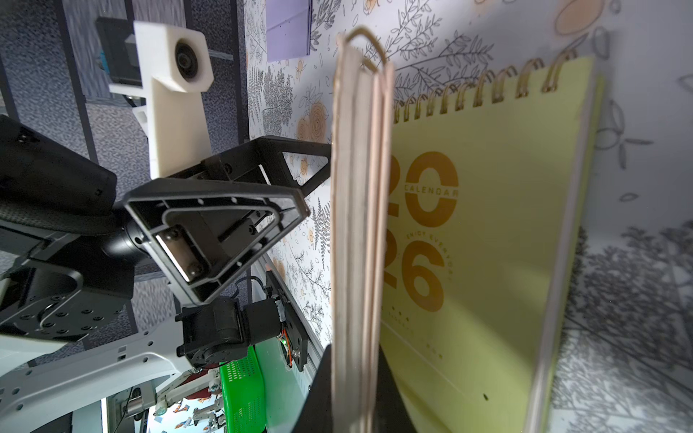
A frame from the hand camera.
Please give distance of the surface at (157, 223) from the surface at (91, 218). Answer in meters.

0.104 m

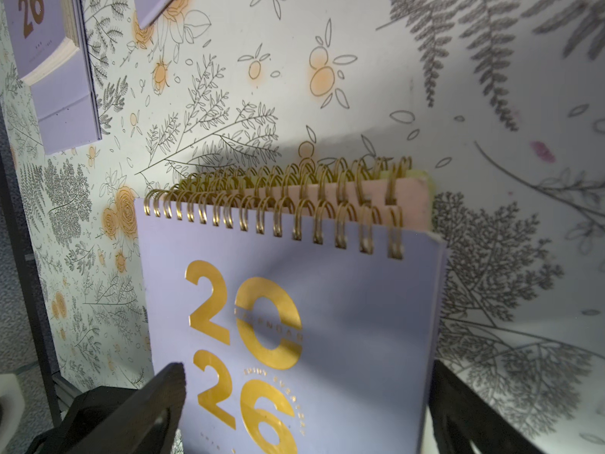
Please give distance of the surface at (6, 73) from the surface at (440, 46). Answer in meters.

0.570 m

